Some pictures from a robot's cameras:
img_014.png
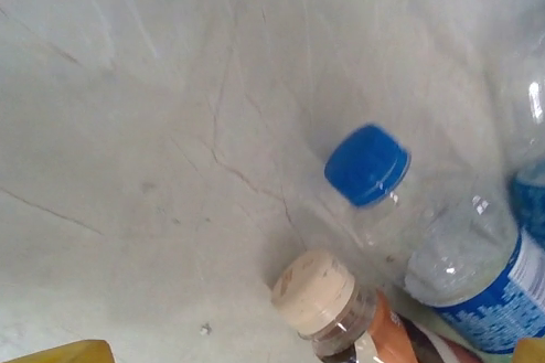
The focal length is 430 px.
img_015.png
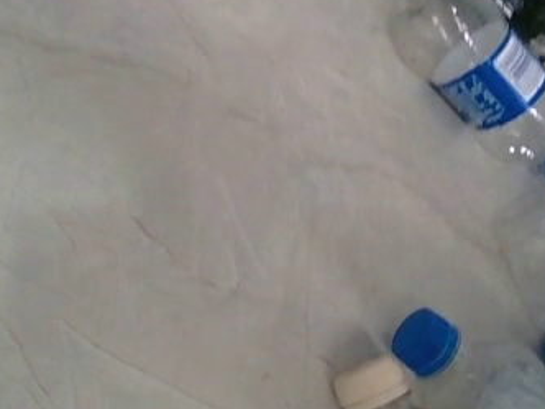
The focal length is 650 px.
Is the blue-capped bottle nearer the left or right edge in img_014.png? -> right
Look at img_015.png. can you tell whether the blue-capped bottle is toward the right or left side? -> right
